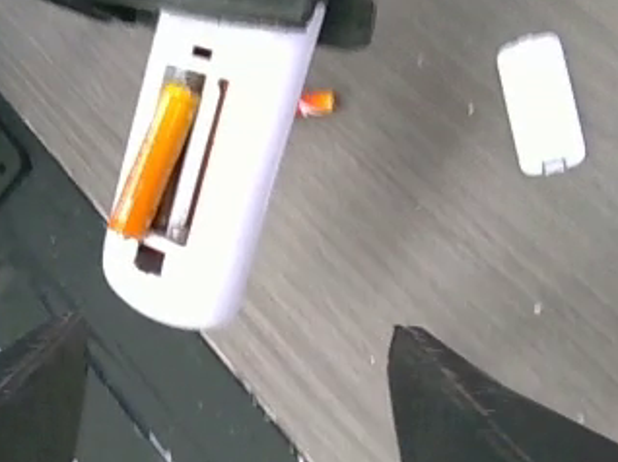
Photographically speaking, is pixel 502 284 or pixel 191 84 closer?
pixel 191 84

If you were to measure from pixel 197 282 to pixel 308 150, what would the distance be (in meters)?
0.192

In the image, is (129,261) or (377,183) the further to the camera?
(377,183)

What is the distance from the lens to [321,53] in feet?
1.254

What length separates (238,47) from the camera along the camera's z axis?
0.191 meters

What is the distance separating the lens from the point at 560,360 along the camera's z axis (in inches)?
13.14

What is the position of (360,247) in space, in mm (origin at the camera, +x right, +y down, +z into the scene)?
(24, 8, 367)

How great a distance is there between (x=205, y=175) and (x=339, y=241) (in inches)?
7.11

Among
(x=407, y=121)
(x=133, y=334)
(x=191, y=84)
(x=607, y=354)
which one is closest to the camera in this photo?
(x=191, y=84)

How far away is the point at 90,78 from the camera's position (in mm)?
429

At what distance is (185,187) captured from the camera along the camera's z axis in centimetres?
19.9

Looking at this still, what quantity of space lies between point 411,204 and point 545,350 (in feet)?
0.287

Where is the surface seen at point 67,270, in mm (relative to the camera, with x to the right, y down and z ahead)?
(-137, 23, 422)

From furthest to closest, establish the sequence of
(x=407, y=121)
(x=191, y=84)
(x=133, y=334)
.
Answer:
(x=133, y=334) → (x=407, y=121) → (x=191, y=84)

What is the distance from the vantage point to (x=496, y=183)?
349 millimetres

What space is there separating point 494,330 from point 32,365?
265 millimetres

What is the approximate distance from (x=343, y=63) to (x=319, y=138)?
0.039 m

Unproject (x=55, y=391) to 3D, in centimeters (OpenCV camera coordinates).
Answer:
(-4.2, 2.7, 12.3)

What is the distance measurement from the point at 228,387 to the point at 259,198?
0.207 m

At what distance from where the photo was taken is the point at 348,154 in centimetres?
37.3

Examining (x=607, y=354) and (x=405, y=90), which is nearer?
(x=607, y=354)

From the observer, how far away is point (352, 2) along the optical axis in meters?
0.198

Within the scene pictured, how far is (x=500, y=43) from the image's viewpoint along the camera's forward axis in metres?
0.353
